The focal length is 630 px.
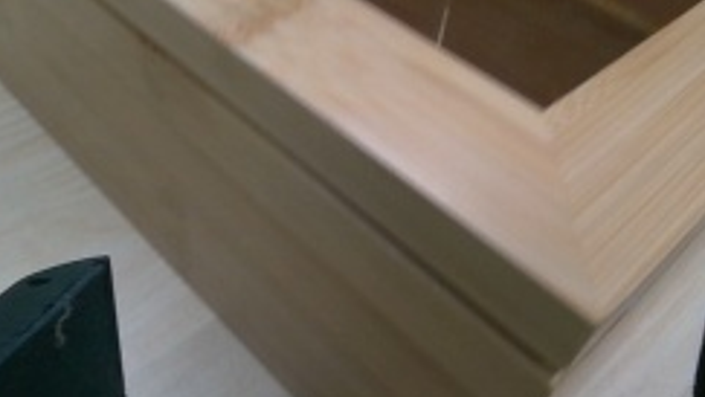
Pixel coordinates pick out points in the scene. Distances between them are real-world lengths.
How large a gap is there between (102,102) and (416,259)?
3.75 inches

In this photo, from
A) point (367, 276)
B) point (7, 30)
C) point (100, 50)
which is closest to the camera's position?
point (367, 276)

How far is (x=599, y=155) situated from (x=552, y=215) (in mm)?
14

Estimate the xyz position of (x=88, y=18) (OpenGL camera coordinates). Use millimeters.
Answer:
(-52, 35, -127)

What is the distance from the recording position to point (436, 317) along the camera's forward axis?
0.278 ft

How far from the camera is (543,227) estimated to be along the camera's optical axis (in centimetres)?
7.2

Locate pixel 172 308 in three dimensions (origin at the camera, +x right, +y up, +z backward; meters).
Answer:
(-0.046, -0.028, -0.160)

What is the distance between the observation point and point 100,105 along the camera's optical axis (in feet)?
0.488

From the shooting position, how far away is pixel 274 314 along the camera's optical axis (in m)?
0.128

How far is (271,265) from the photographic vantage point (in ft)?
0.387

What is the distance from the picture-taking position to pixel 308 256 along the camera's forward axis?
10.4cm

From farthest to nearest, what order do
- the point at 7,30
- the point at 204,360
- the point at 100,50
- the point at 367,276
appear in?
the point at 7,30
the point at 204,360
the point at 100,50
the point at 367,276

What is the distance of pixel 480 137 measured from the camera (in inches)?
3.20

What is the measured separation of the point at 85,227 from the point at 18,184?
28mm

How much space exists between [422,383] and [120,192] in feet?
0.355

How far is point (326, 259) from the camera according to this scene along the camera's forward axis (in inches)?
3.94

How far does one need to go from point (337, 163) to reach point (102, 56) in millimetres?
72

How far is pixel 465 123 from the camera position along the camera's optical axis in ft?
0.272

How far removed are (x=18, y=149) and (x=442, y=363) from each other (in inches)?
6.39

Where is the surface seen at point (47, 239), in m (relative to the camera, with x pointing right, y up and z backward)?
(-0.084, -0.011, -0.172)

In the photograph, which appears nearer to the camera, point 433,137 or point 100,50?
point 433,137

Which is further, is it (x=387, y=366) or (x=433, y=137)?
(x=387, y=366)

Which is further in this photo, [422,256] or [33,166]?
[33,166]
